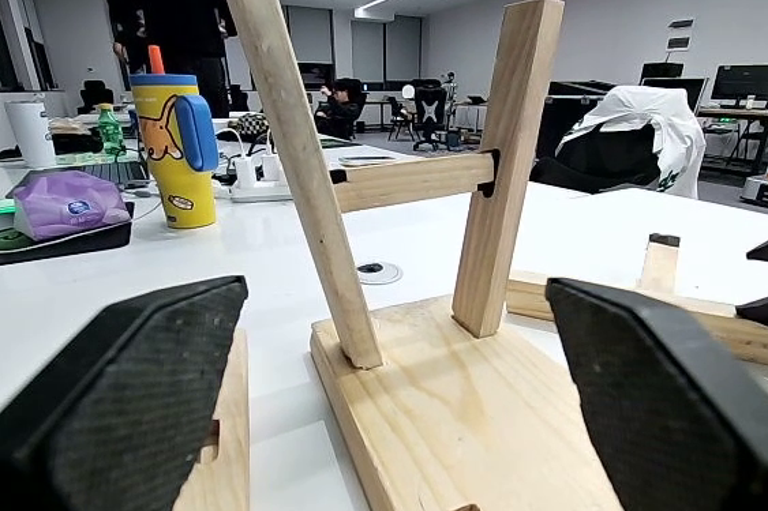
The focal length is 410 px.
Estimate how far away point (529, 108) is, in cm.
24.3
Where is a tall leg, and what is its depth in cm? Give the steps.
Position in the image: (532, 23)
Endpoints: (471, 333), (536, 0)
Apparent size = √((536 - 471)² + (333 - 0)²) = 339 px
Real size ≈ 20.4 cm
Depth = focal length × real size / apparent size = 410 × 20.4 / 339 = 24.7 cm
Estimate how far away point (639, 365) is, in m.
0.064
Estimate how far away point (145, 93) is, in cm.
55.5
